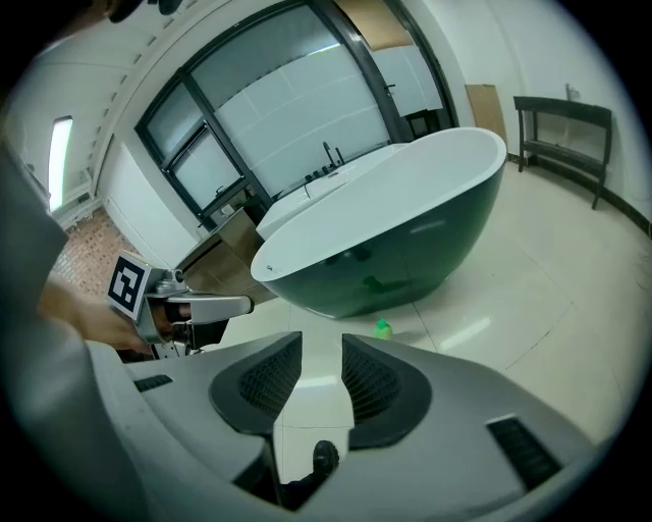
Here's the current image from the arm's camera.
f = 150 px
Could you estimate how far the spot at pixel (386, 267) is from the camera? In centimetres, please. It's 46.3 centimetres away.
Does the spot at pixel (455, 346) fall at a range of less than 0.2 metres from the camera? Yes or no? No.
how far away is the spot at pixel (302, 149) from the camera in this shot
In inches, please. Close to 51.9 inches.
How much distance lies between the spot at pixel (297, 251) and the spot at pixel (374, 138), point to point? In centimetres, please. Best guess: 141.7 centimetres.
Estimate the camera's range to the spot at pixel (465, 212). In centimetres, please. Roughly 31.7 centimetres.
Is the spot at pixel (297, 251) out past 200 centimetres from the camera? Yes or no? No.
